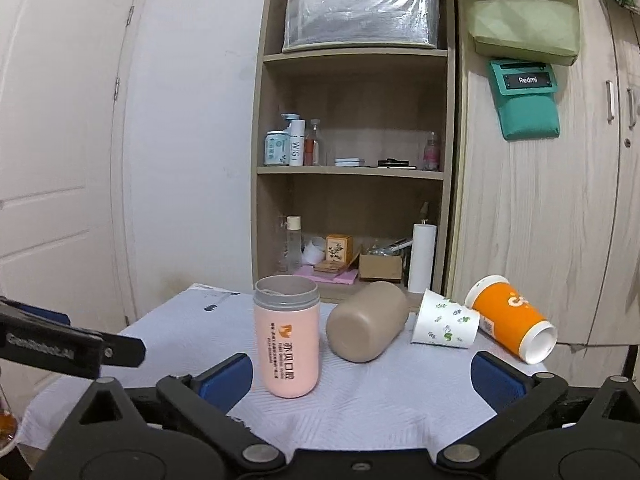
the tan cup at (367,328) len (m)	0.121
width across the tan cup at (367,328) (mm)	73
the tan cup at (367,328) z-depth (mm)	368
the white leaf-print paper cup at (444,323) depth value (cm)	42.0
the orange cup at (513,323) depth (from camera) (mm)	413
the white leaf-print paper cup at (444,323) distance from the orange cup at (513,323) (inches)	3.7
